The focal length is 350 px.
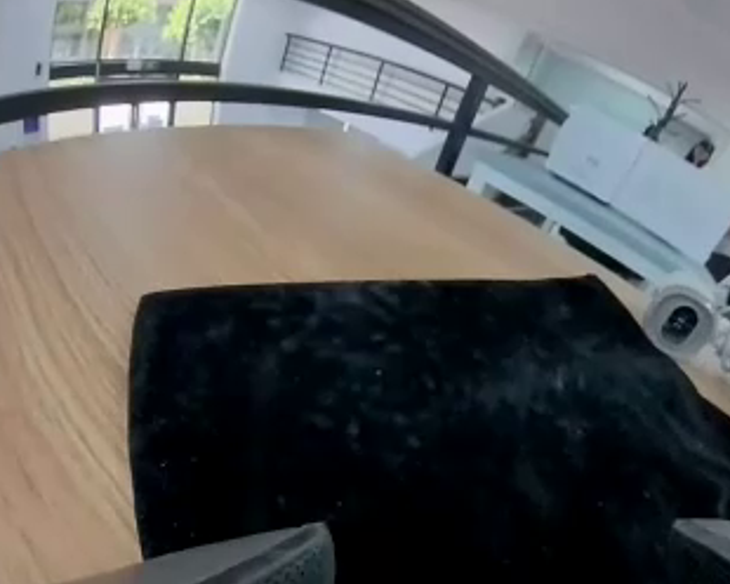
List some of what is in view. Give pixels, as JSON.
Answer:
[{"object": "black fabric", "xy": [425, 441]}]

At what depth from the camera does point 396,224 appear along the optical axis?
33.0cm

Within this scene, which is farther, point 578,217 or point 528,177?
point 528,177

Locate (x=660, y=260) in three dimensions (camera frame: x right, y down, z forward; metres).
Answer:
(0.742, -0.115, 0.717)

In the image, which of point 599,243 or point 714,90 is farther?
point 714,90

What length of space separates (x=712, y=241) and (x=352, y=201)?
1.079 m

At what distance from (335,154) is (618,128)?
3.219 feet

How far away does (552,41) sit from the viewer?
4377 mm

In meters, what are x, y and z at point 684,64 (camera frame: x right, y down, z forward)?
(3.755, -3.307, 3.154)

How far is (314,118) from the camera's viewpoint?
6543 millimetres

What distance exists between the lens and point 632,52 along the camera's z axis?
3.592 metres

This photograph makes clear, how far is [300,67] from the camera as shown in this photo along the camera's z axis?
269.51 inches

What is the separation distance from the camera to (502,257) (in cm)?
33.2

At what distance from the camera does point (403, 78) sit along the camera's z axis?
5742mm

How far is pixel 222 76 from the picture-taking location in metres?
6.274

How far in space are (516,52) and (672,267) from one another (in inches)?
216.73

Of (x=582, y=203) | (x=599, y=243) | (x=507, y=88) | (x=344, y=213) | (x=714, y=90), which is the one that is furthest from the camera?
(x=714, y=90)

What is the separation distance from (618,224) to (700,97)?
4.841 metres
